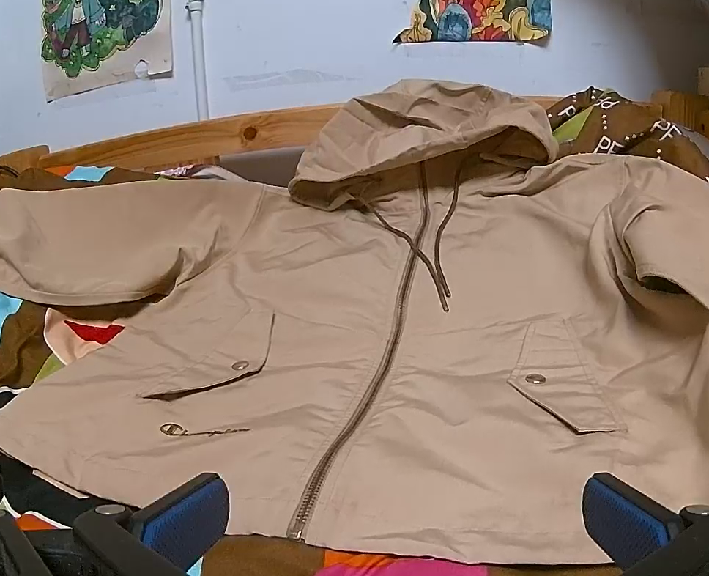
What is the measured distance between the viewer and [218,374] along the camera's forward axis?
441mm

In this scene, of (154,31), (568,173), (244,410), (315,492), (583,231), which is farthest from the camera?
(154,31)

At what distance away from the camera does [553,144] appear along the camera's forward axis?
0.57 meters

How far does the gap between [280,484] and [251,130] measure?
57.1 centimetres

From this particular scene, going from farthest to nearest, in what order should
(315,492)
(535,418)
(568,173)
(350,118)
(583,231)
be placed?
(350,118) > (568,173) > (583,231) > (535,418) > (315,492)

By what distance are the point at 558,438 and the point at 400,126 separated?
1.589 ft

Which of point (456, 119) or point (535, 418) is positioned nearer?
point (535, 418)

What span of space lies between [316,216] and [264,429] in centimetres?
36.9

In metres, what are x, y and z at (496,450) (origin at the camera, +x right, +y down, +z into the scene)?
(0.085, 0.097, 0.313)

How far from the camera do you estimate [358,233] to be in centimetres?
62.5

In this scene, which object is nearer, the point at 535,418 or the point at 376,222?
the point at 535,418

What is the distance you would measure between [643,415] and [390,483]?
6.61 inches

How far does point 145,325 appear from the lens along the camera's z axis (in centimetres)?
52.9

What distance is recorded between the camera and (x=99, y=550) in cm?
7.1

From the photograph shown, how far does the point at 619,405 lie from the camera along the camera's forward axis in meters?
0.33

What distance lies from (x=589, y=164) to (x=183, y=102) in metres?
0.61

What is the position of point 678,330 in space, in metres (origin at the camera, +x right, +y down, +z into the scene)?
(0.238, 0.027, 0.354)

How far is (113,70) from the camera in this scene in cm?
79.7

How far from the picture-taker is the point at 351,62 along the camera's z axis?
0.77 metres

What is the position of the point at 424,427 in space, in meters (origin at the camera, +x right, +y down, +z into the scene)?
(0.045, 0.090, 0.345)

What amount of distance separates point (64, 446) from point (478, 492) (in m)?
0.29

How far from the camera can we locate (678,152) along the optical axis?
1.648ft
